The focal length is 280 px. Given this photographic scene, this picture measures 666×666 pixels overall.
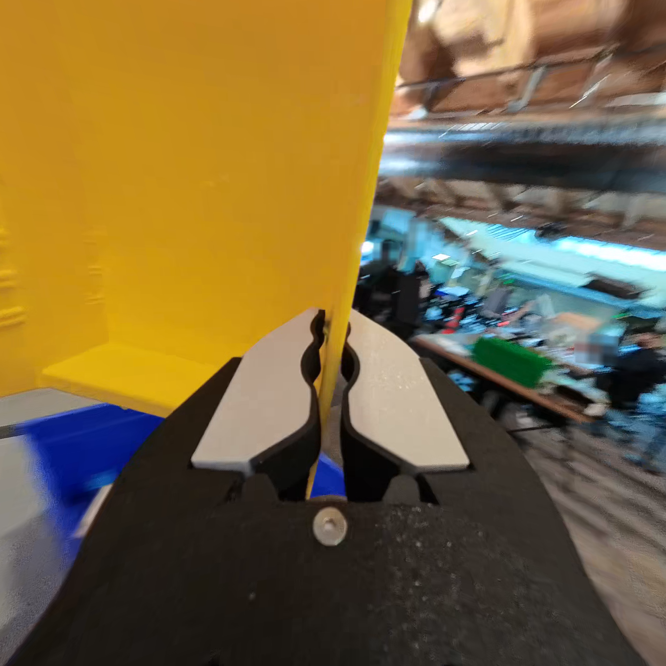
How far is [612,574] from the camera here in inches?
51.12

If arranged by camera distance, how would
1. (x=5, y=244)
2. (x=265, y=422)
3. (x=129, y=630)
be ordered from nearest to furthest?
(x=129, y=630) < (x=265, y=422) < (x=5, y=244)

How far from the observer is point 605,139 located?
8.217ft

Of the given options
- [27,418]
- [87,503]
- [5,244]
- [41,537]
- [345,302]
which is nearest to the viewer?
[345,302]

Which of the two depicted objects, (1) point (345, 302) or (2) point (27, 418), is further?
(2) point (27, 418)

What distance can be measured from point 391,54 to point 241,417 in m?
0.107

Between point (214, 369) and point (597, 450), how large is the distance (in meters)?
3.685

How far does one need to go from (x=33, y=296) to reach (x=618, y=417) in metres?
5.094

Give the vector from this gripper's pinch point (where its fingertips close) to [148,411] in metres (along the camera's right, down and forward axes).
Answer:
(-0.110, 0.057, 0.025)

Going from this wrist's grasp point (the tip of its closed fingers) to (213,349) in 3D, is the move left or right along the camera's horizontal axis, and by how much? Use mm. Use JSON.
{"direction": "left", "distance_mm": 83}

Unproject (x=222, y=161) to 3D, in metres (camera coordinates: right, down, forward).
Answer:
(-0.063, -0.098, 0.160)

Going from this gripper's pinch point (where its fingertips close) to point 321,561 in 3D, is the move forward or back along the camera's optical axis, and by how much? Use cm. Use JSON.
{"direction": "back", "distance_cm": 9.8}

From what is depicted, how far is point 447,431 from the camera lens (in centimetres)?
7.1

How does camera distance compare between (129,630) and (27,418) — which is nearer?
(129,630)

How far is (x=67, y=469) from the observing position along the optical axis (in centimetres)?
28.7

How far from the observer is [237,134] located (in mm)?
155

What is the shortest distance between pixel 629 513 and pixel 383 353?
2803 mm

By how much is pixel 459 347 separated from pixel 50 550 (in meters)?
1.612

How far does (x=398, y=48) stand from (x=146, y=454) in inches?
4.89

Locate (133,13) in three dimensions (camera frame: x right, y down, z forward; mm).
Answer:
(-104, -167, 146)

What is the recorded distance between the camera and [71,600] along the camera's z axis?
44 millimetres

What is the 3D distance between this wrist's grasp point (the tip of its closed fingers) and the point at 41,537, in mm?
358

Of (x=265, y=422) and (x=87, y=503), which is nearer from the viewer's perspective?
(x=265, y=422)

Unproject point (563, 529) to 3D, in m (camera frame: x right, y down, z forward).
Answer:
(0.044, 0.037, 0.053)

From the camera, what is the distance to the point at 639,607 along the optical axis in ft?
3.859

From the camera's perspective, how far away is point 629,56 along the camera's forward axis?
249.8cm

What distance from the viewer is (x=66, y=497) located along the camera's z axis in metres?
0.295
